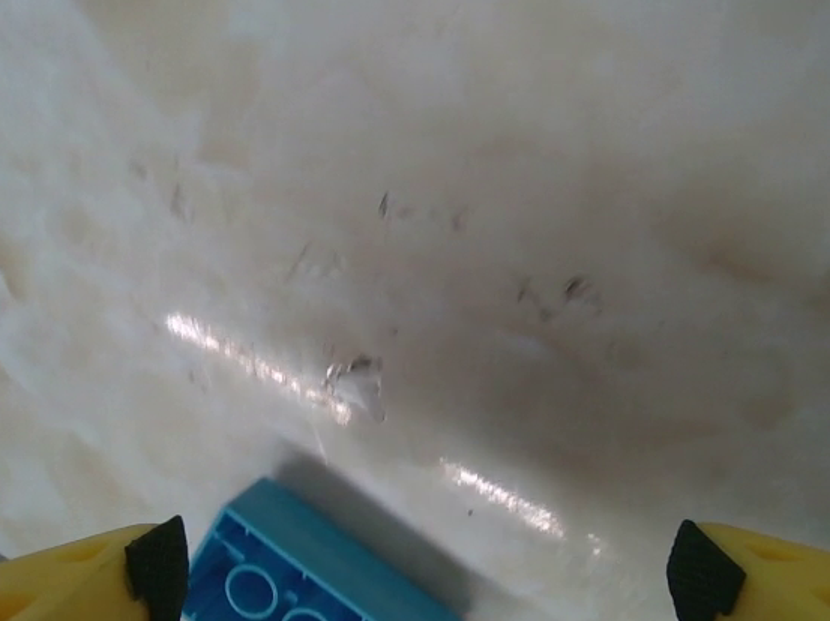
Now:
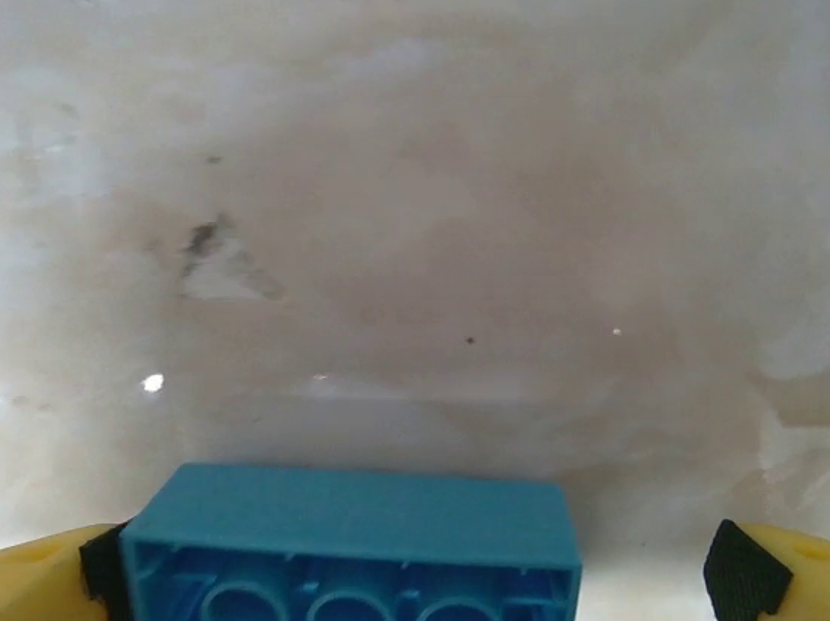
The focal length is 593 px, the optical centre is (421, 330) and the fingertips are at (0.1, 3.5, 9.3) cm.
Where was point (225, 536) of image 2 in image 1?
[275, 541]
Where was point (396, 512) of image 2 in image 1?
[371, 584]
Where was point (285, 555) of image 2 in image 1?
[302, 573]
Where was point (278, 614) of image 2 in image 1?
[272, 601]
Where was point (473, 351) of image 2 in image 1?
[467, 521]
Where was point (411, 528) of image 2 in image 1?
[375, 600]
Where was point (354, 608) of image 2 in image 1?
out of view
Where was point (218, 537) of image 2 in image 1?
[270, 539]
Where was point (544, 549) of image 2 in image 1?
out of view
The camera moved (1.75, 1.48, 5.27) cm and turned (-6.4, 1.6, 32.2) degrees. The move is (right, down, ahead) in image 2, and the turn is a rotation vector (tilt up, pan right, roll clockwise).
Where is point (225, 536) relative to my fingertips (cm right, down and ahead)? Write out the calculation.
Match in image 1: (275, 541)
Lens distortion: small
Corrected for the turn = (275, 541) rotated by (6.4, -1.6, -32.2) degrees = (377, 520)
Shift in x = 377 - 225 = 152 px
Pixels from centre = 377 - 421 = -44 px
Depth = (focal length × move right - pixels from centre × move ahead) / shift = (593 × 1.75 - (-44) × 5.27) / 152 = (1037.75 - (-231.88)) / 152 = 1269.63 / 152 = 8.4 cm
Right of the camera = (x - centre x) × depth / focal length = (225 - 421) × 8.4 / 593 = -2.8 cm
Down from the camera = (y - centre y) × depth / focal length = (536 - 330) × 8.4 / 593 = 2.9 cm
Offset = (right, down, depth) - fingertips = (-2.8, 2.9, 8.4) - (0.1, 3.5, 9.3) = (-2.9, -0.6, -0.9) cm
Would the fingertips close on that exact spot? maybe
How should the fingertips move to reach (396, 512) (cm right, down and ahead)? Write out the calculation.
Match in image 1: (371, 584)
Lens distortion: small
Corrected for the turn = (371, 584) rotated by (6.4, -1.6, -32.2) degrees = (477, 505)
Shift in x = 477 - 396 = 81 px
Pixels from centre = 477 - 421 = 56 px
Depth = (focal length × move right - pixels from centre × move ahead) / shift = (593 × 1.75 - 56 × 5.27) / 81 = (1037.75 - 295.12) / 81 = 742.63 / 81 = 9.2 cm
Right of the camera = (x - centre x) × depth / focal length = (396 - 421) × 9.2 / 593 = -0.4 cm
Down from the camera = (y - centre y) × depth / focal length = (512 - 330) × 9.2 / 593 = 2.8 cm
Offset = (right, down, depth) - fingertips = (-0.4, 2.8, 9.2) - (0.1, 3.5, 9.3) = (-0.5, -0.7, -0.1) cm
Would the fingertips close on that exact spot? yes
